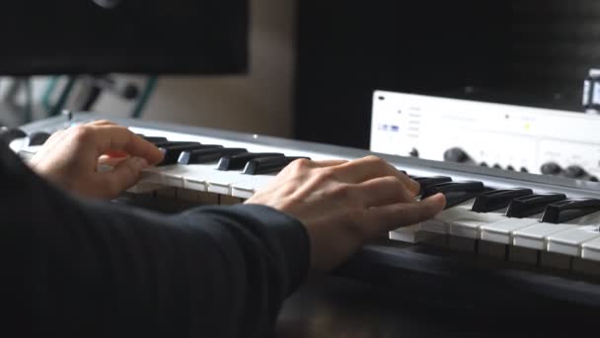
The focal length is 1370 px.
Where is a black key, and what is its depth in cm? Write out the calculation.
Pixel: (207, 155)
Opposite edges: (178, 159), (247, 150)
Size in pixels = sqrt((247 - 178)**2 + (159 - 150)**2) = 70 px
Physical size ~ 5.8 cm
Depth = focal length * physical size / size in pixels = 1370 * 5.8 / 70 = 113.5 cm
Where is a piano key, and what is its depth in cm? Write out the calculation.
Pixel: (268, 164)
Opposite edges: (243, 170), (308, 157)
Size in pixels = sqrt((308 - 243)**2 + (170 - 157)**2) = 66 px
Physical size ~ 5.3 cm
Depth = focal length * physical size / size in pixels = 1370 * 5.3 / 66 = 110.0 cm
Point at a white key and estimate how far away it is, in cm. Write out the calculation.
Pixel: (538, 234)
Opposite edges: (513, 243), (575, 225)
Size in pixels = sqrt((575 - 513)**2 + (243 - 225)**2) = 65 px
Physical size ~ 4.3 cm
Depth = focal length * physical size / size in pixels = 1370 * 4.3 / 65 = 90.6 cm
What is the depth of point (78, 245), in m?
0.715
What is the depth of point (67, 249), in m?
0.710
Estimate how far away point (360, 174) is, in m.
0.972
